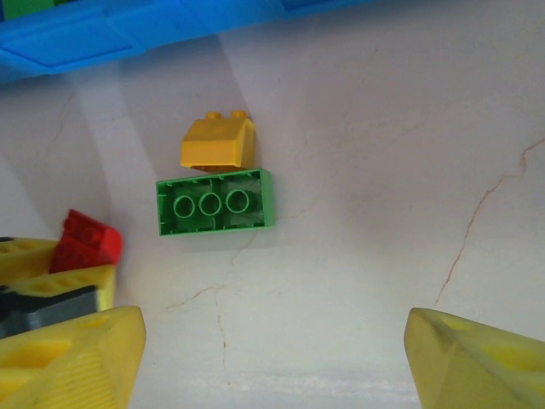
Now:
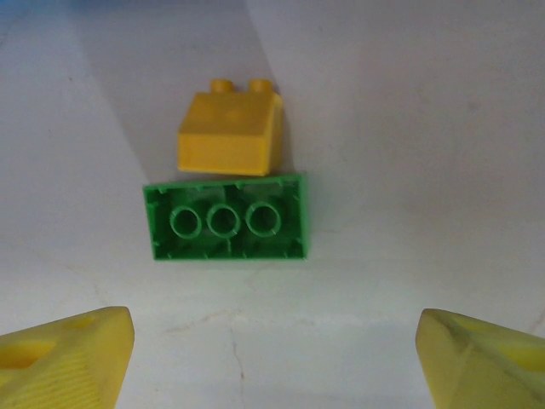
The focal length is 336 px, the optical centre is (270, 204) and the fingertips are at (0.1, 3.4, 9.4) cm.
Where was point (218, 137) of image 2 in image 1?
[206, 141]
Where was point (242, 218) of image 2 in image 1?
[223, 201]
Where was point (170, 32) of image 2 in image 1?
[182, 86]
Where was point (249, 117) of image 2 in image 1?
[228, 130]
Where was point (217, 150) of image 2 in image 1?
[206, 150]
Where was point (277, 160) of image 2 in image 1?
[249, 163]
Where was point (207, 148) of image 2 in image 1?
[199, 149]
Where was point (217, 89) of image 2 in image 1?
[210, 117]
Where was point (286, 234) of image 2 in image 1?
[253, 211]
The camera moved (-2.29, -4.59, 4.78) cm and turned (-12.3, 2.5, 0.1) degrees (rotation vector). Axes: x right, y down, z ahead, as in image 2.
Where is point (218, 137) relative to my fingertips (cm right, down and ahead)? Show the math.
Same point in image 1: (206, 141)
Lens distortion: small
With the camera's turn undone = (206, 141) rotated by (12.3, -2.5, -0.1) degrees = (186, 61)
Parallax in y = 61 − 137 = -76 px
Pixels from centre = 61 − 204 = -143 px
Depth = (focal length × move down − pixels from centre × move ahead) / parallax = (336 × (-4.59) − (-143) × 4.78) / (-76) = (-1542.24 − (-683.54)) / (-76) = -858.7 / (-76) = 11.3 cm
Right of the camera = (x − centre x) × depth / focal length = (218 − 270) × 11.3 / 336 = -1.7 cm
Down from the camera = (y − centre y) × depth / focal length = (137 − 204) × 11.3 / 336 = -2.3 cm
From the fingertips = (right, down, depth) − fingertips = (-1.7, -2.3, 11.3) − (0.1, 3.4, 9.4) = (-1.8, -5.7, 1.9) cm
Between the fingers? no
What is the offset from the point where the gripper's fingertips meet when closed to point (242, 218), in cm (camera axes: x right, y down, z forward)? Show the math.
Same point in image 1: (223, 201)
Lens distortion: small
With the camera's turn undone = (223, 201) rotated by (12.3, -2.5, -0.1) degrees = (206, 127)
Parallax in y = 127 − 218 = -91 px
Pixels from centre = 127 − 204 = -77 px
Depth = (focal length × move down − pixels from centre × move ahead) / parallax = (336 × (-4.59) − (-77) × 4.78) / (-91) = (-1542.24 − (-368.06)) / (-91) = -1174.18 / (-91) = 12.9 cm
Right of the camera = (x − centre x) × depth / focal length = (242 − 270) × 12.9 / 336 = -1.1 cm
Down from the camera = (y − centre y) × depth / focal length = (218 − 204) × 12.9 / 336 = 0.5 cm
From the fingertips = (right, down, depth) − fingertips = (-1.1, 0.5, 12.9) − (0.1, 3.4, 9.4) = (-1.2, -2.9, 3.5) cm
Between the fingers? no
